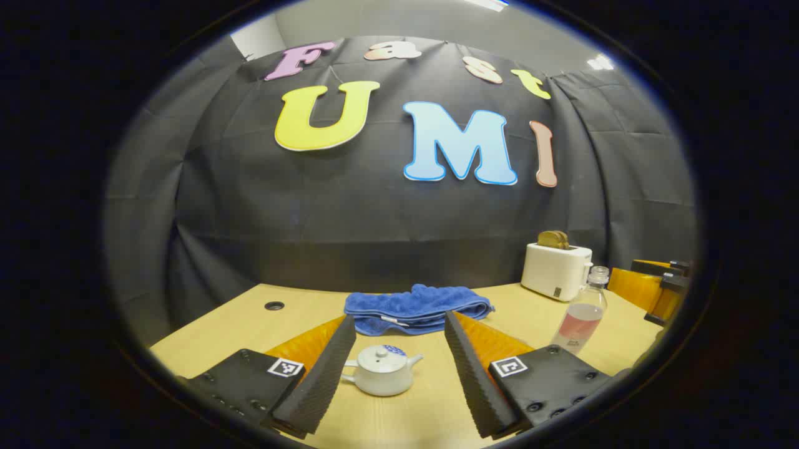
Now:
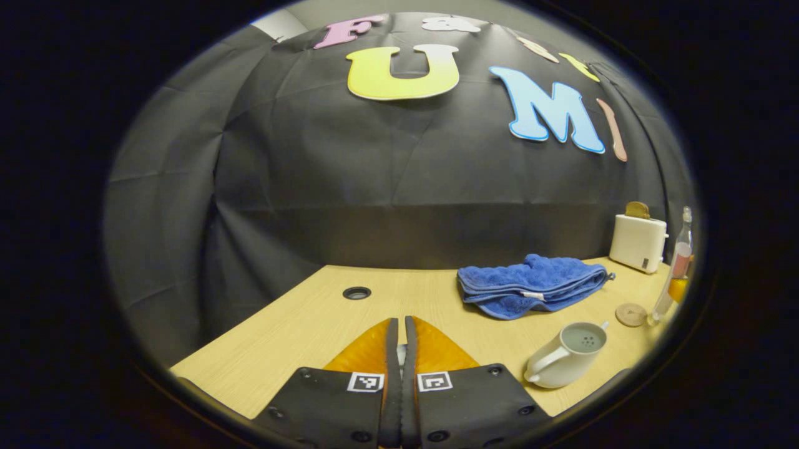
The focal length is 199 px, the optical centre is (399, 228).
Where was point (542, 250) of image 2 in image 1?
[434, 280]
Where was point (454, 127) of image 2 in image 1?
[357, 172]
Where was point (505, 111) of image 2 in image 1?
[407, 152]
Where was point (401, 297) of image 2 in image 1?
[305, 311]
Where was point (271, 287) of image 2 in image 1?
[220, 297]
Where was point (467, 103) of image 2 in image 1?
[374, 145]
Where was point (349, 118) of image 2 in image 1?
[273, 165]
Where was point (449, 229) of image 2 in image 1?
[344, 261]
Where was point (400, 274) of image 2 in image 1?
[309, 294]
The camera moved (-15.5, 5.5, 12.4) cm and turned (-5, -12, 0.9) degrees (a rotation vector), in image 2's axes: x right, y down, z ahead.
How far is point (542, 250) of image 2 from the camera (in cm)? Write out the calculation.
In image 1: (434, 280)
Lens distortion: too large to triangulate
Estimated depth: about 44.3 cm
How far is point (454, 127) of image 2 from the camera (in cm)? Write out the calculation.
In image 1: (357, 172)
Lens distortion: too large to triangulate
Estimated depth: about 42.0 cm
